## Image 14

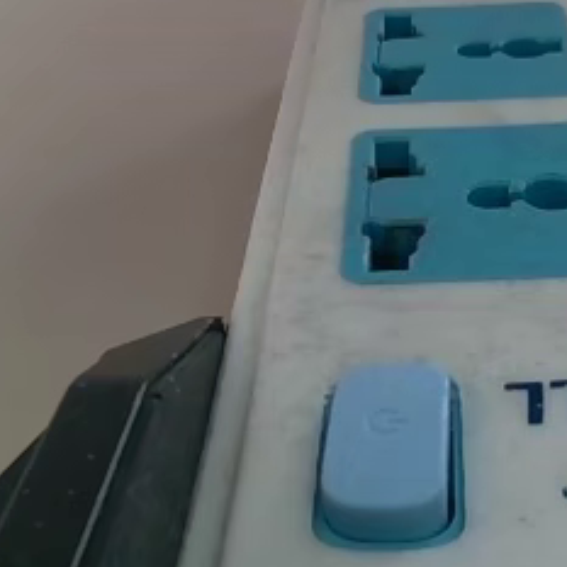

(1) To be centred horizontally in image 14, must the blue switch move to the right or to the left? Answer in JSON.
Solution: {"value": "left"}
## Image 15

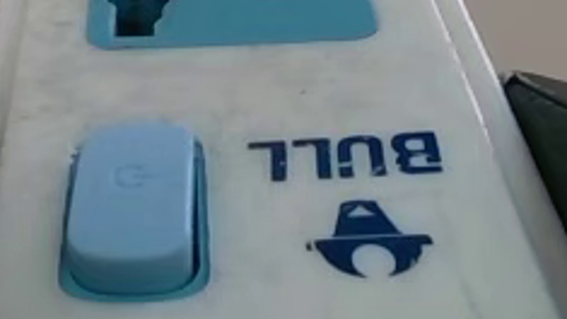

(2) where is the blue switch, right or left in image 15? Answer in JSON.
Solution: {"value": "left"}
